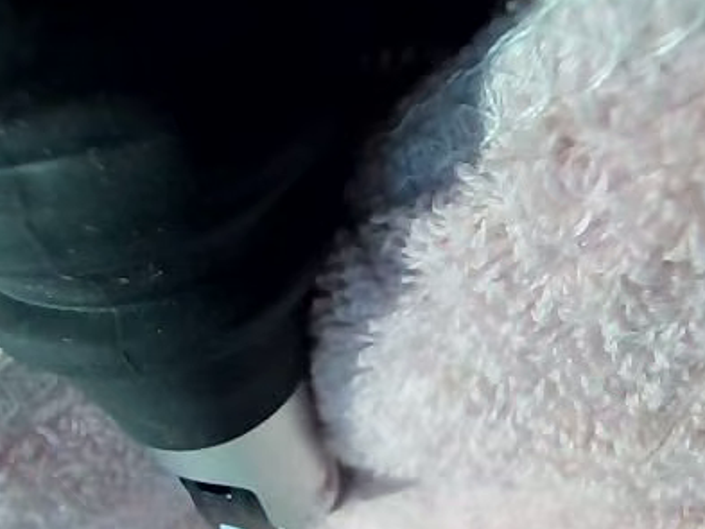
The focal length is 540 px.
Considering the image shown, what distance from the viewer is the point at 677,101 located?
66mm

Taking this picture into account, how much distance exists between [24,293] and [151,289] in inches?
0.57

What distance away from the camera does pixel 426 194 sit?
61 mm

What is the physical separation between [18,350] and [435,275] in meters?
0.050

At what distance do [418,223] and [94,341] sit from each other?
3.8 centimetres

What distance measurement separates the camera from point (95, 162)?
0.156 ft

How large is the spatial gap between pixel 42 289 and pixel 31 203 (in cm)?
1.2

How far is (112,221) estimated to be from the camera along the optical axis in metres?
0.050

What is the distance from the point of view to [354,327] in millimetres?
68

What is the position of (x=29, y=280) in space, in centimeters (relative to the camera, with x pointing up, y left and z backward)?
(-0.2, 3.1, -5.6)

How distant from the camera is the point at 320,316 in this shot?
0.217 ft

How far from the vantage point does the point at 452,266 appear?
6.2cm

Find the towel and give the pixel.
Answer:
(689,296)

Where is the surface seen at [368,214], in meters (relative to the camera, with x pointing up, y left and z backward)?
(0.006, -0.002, -0.061)

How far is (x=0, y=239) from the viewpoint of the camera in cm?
5.2
